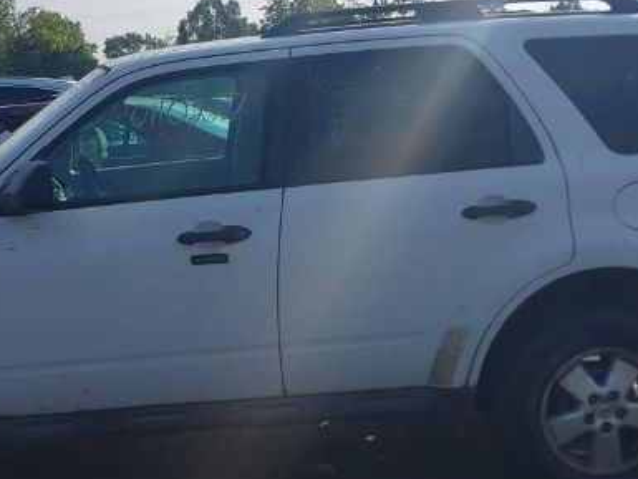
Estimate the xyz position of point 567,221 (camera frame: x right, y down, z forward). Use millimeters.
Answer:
(985, -74, 5311)

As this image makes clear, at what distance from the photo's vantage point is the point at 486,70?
5.44 m

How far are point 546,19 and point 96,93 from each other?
1920mm

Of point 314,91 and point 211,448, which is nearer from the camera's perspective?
point 314,91

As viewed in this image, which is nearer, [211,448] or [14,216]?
[14,216]

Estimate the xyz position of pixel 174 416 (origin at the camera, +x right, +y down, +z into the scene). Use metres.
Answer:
(-0.57, 0.70, 5.17)

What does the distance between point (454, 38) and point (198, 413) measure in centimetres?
187

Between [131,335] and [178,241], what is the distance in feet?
1.37

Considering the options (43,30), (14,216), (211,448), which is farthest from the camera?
(43,30)

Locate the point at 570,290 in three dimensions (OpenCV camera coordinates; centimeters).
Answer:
(102, 21, 544)

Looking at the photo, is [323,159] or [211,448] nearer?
[323,159]

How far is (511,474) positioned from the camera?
232 inches

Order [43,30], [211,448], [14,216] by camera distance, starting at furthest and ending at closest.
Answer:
[43,30] > [211,448] > [14,216]

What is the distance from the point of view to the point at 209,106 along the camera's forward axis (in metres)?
5.48

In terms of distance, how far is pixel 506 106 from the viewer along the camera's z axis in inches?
213

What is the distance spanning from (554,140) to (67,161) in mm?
1981

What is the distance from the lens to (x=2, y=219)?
503 centimetres

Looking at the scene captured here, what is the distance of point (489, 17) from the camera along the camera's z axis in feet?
18.6

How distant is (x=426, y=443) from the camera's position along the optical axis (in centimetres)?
651

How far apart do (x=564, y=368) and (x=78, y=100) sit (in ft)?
7.40

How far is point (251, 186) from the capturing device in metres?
5.20

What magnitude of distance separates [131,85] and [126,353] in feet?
3.66

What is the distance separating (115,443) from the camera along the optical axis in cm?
648
